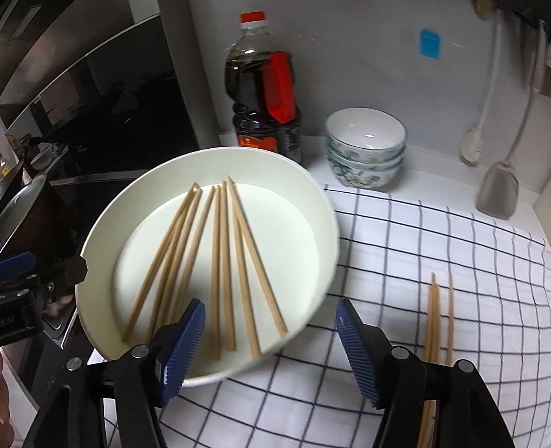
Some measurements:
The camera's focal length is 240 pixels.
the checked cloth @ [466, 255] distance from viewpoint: 25.7 cm.
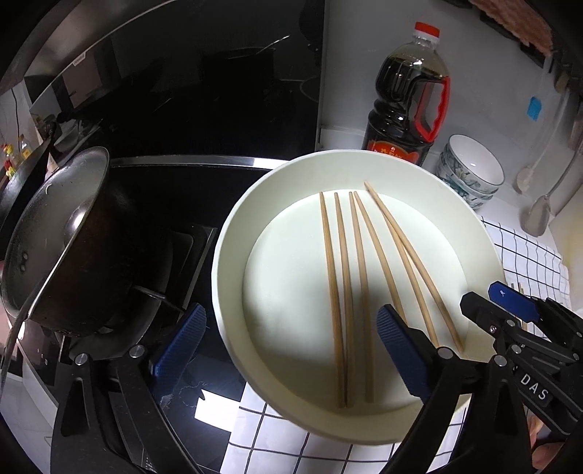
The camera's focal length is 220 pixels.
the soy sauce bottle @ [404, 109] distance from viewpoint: 20.8 cm.
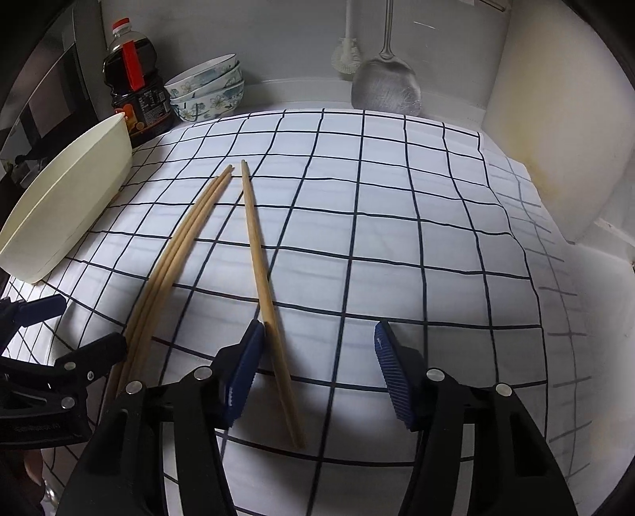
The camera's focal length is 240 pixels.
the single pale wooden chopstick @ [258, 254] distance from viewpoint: 15.2 cm.
